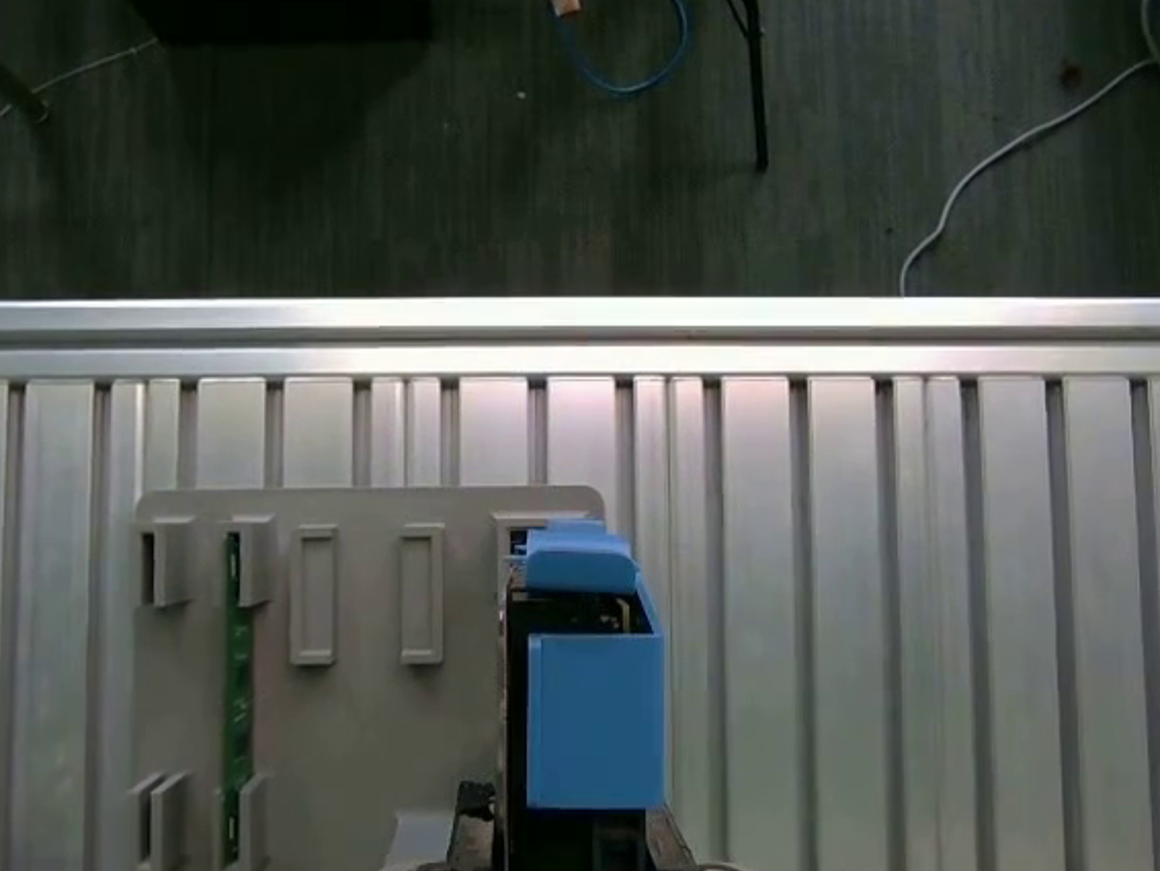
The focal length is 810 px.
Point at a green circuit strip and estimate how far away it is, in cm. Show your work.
Location: (238, 640)
Edge pixels: (237, 535), (237, 859)
Apparent span = 859 - 535 = 324 px
True span ~ 13.3 cm
Distance = focal length * true span / apparent span = 810 * 13.3 / 324 = 33.2 cm
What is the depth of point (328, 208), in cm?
121.0
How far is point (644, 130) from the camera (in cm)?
122.5
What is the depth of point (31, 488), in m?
0.36
